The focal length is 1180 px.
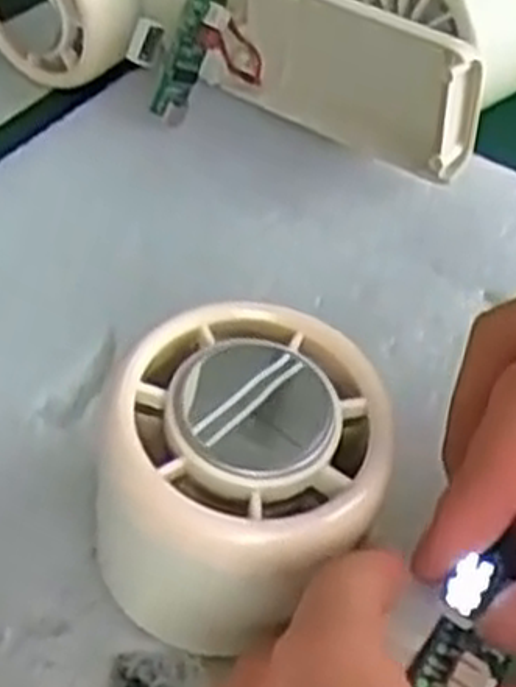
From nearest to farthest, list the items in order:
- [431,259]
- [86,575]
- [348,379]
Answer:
[348,379] < [86,575] < [431,259]

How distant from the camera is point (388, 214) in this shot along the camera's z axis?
0.34 m

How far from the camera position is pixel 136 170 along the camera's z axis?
0.35 metres

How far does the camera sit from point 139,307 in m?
0.32

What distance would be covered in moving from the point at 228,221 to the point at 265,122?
1.72 inches

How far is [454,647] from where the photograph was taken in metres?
0.22

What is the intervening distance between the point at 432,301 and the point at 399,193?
41 mm

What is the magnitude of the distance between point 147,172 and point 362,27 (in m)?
0.07

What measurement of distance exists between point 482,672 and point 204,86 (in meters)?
0.22

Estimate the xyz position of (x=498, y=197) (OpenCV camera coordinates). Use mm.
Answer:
(70, -42, 343)

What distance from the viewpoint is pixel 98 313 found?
0.31 m

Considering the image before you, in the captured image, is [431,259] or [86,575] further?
[431,259]

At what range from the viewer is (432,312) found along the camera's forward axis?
31.4cm

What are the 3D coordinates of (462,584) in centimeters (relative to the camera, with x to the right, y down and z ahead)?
(3.7, 4.4, 21.4)

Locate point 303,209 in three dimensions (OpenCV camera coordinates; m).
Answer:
(0.013, -0.038, 0.341)

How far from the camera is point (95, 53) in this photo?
368 millimetres

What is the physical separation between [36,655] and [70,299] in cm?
10.4

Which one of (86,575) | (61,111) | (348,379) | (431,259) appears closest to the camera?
(348,379)

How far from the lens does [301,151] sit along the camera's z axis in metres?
0.36

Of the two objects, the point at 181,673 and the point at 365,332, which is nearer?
the point at 181,673

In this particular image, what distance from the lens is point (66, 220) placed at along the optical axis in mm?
335

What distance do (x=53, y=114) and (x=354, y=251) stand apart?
110mm

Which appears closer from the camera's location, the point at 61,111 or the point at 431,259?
the point at 431,259
